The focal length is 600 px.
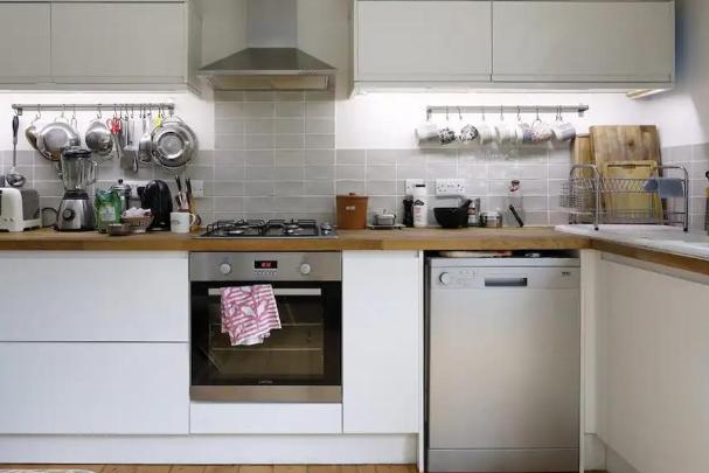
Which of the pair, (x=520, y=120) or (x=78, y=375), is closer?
(x=78, y=375)

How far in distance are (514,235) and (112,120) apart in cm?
202

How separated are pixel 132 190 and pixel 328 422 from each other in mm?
1507

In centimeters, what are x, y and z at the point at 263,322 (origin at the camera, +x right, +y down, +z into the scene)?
(-37, 34, 239)

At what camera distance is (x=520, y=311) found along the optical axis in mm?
2459

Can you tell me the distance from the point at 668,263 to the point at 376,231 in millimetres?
1229

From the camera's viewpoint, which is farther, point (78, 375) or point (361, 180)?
point (361, 180)

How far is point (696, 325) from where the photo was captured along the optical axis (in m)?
1.85

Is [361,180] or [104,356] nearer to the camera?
[104,356]

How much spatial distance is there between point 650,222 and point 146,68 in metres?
2.46

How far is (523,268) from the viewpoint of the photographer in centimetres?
245

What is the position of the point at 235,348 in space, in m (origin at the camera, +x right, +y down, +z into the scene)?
(-0.49, 0.45, 2.46)

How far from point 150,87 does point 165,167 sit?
49 centimetres

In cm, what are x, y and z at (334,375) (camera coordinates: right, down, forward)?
(-9, 56, 249)

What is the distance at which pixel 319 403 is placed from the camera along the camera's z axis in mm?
2490

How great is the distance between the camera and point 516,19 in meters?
2.73

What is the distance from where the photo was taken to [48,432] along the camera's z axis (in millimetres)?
2411

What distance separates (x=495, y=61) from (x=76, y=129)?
6.95ft

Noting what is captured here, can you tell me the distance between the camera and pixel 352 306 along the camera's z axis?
2462 millimetres

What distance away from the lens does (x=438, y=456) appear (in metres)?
2.50

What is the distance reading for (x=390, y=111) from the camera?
3.09 m
